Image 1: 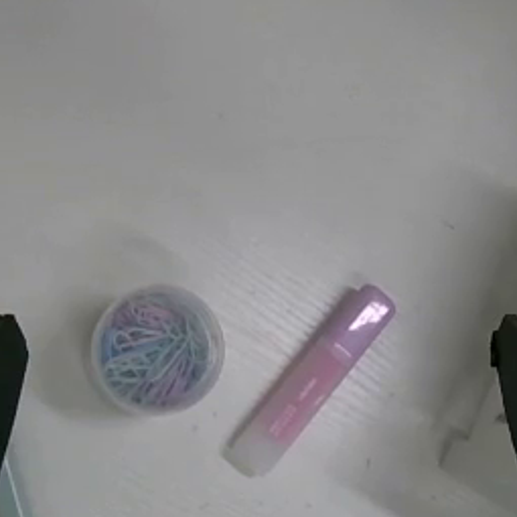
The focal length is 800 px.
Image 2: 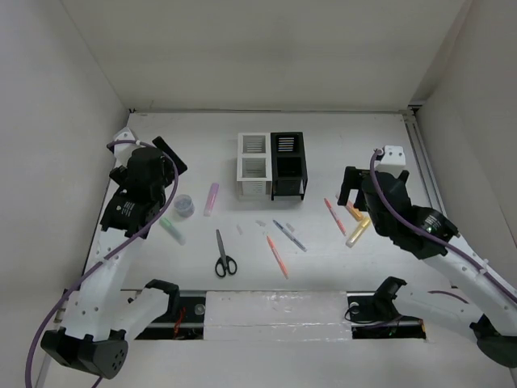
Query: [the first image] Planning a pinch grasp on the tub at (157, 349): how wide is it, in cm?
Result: 5.9 centimetres.
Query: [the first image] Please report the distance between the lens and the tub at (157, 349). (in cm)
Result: 36.0 centimetres.
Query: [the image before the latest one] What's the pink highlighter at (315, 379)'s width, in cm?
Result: 2.7 centimetres.
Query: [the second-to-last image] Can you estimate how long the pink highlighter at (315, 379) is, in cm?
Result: 12.0 centimetres.
